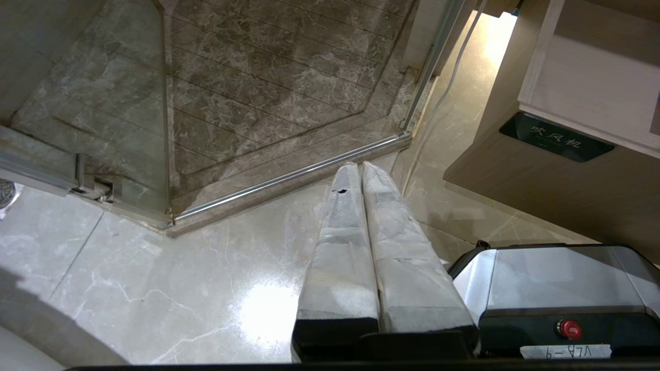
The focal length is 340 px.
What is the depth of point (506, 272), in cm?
46.6
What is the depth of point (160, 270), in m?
0.696
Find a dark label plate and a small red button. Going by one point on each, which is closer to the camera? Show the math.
Dark label plate: pixel (526, 128), depth: about 33.6 cm
Small red button: pixel (569, 327), depth: about 44.1 cm
Compare the depths: 33.6 < 44.1
Answer: dark label plate
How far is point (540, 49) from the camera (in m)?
0.398
